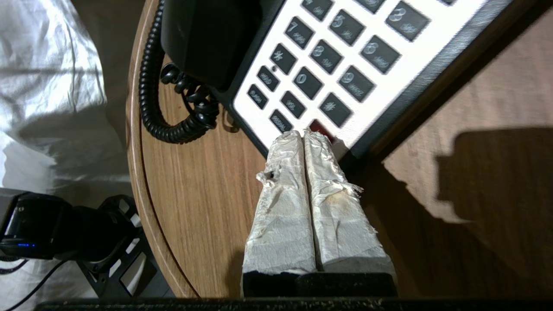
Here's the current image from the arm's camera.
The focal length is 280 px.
How far back from the lens is point (327, 78)? Answer: 5.2 inches
How far back from the lens is point (202, 266)? Answer: 9.7 inches
How far back from the lens is point (324, 158)? Answer: 4.0 inches
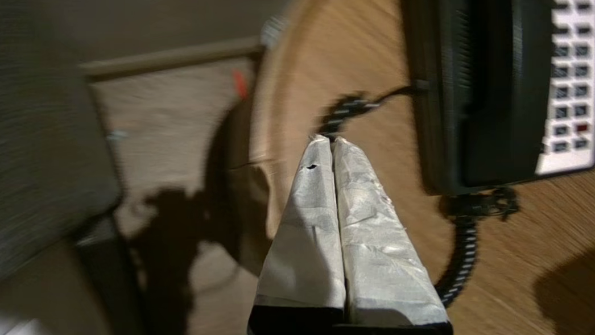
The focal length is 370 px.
How far back from the lens is point (402, 111)? Answer: 11.3 inches
How far back from the lens is point (406, 177)? Answer: 11.2 inches
How far back from the lens is point (455, 200)? Answer: 11.2 inches
